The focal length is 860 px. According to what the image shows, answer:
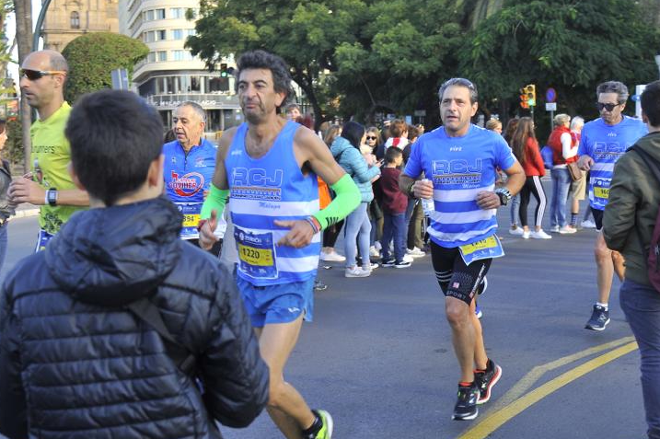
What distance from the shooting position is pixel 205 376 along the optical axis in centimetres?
209

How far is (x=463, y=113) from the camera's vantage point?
4.94 m

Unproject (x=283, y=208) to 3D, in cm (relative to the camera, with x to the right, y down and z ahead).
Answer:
(-21, -5, 394)

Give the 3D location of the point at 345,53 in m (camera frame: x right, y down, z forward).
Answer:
(0.76, -8.00, 41.50)

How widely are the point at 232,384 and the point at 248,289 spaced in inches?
73.8

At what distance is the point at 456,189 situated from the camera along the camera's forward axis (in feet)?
16.4

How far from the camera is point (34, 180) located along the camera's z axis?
444 cm

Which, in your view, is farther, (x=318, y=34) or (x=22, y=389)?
(x=318, y=34)

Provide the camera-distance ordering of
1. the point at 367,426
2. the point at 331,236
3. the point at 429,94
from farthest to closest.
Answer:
the point at 429,94
the point at 331,236
the point at 367,426

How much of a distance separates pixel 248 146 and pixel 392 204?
665cm

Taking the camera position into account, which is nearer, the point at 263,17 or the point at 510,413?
the point at 510,413

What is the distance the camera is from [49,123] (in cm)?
424

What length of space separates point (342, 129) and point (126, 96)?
775 centimetres

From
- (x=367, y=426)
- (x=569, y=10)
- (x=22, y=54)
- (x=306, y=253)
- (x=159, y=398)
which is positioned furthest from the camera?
(x=569, y=10)

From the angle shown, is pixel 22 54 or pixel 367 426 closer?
pixel 367 426

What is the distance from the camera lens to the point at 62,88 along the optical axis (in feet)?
14.1

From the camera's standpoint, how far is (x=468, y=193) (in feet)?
16.3

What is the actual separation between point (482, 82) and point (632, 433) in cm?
3182

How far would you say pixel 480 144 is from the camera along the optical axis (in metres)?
5.02

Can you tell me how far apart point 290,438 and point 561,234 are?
10208mm

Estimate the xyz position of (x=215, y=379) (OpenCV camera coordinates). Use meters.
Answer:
(-0.27, 0.38, 2.07)

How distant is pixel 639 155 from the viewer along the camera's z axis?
4.01 m

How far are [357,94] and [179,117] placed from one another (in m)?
40.3
